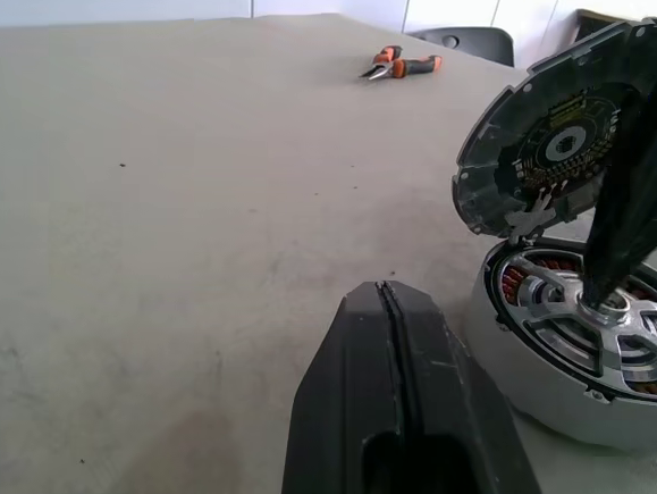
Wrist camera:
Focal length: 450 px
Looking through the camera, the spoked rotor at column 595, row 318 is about 5.8 inches away.
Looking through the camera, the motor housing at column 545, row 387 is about 5.5 inches away.
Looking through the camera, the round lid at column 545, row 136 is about 5.4 inches away.
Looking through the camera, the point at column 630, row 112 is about 5.0 inches away.
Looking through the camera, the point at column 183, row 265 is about 8.1 inches away.
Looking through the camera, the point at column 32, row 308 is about 6.9 inches away.
